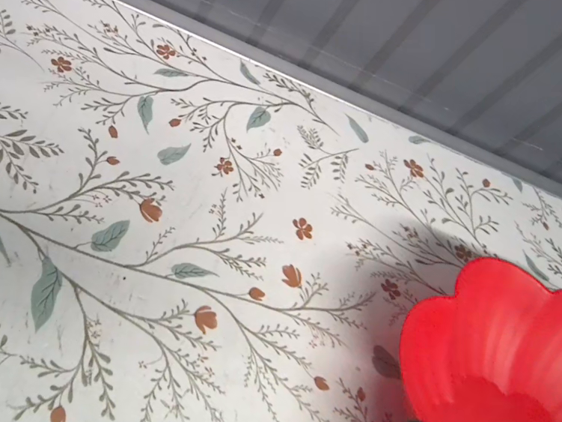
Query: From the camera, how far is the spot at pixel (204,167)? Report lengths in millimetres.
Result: 366 millimetres.
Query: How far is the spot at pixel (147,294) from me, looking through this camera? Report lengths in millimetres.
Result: Depth: 298 millimetres.
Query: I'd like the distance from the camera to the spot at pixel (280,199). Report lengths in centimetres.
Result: About 39.0 centimetres from the camera.
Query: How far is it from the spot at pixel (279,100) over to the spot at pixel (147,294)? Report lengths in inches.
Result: I get 8.3 inches.
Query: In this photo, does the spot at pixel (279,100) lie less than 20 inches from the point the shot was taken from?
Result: yep
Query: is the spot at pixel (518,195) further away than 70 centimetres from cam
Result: nope
